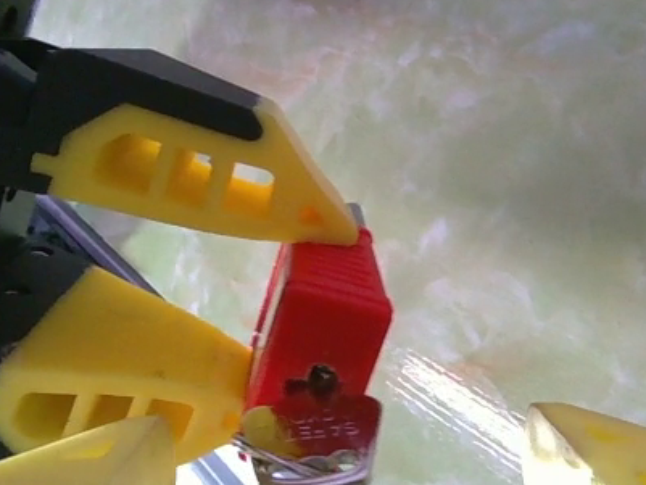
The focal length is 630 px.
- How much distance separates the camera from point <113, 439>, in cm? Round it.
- ~9cm
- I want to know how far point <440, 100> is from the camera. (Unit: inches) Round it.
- ~11in
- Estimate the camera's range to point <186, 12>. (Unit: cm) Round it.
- ~42cm
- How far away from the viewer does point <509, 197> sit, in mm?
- ~242mm
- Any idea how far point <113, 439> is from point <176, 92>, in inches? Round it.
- ~2in
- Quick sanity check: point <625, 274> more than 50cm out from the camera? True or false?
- false
